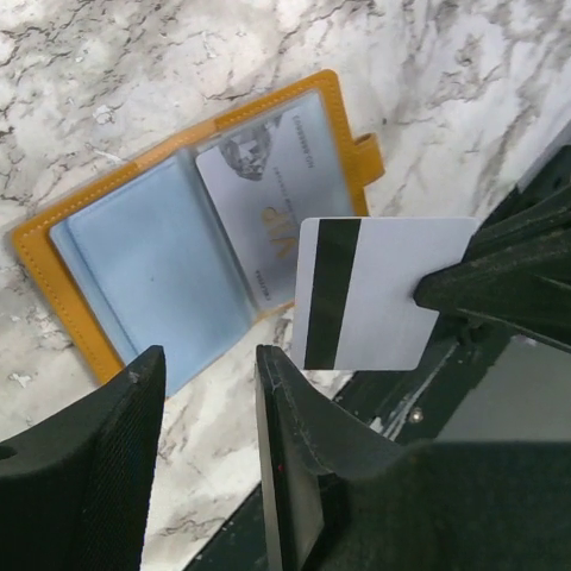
width check, the card holder seen at [158, 255] vs 8 in: is it wider
[A] Yes [B] No
[B] No
Between the silvery-white credit card seen at [270, 171] and the striped card seen at [365, 256], which is further from where the shot was taken?
[A] the silvery-white credit card [B] the striped card
[A] the silvery-white credit card
Give the depth of the card holder seen at [158, 255] relative to the camera.
[A] 1.8 in [B] 8.5 in [C] 3.9 in
[B] 8.5 in
